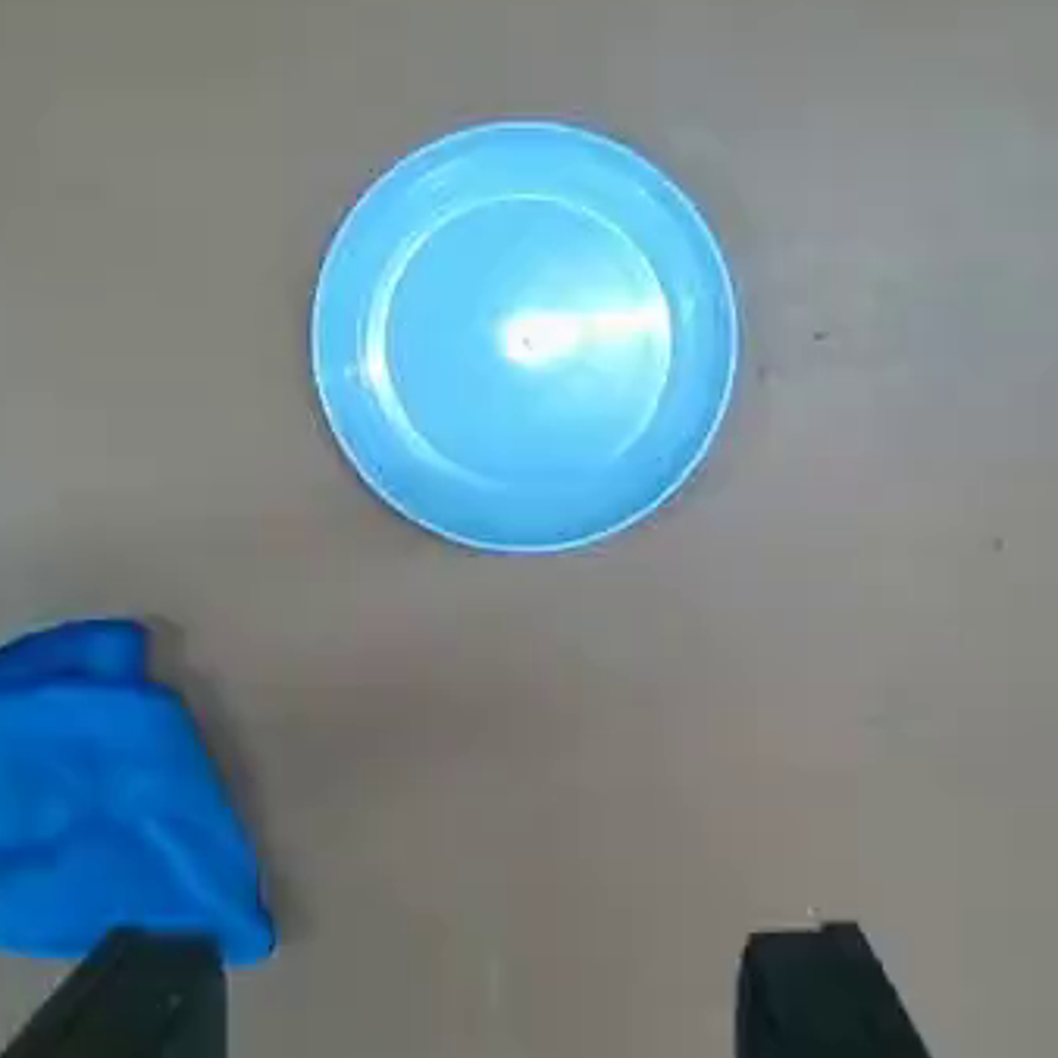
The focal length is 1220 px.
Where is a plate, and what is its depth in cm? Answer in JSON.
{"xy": [527, 314], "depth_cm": 57.7}
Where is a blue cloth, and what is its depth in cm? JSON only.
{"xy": [107, 831], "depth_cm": 58.5}
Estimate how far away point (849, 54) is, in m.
0.566
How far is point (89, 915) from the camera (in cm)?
59.2
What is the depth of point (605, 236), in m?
0.571
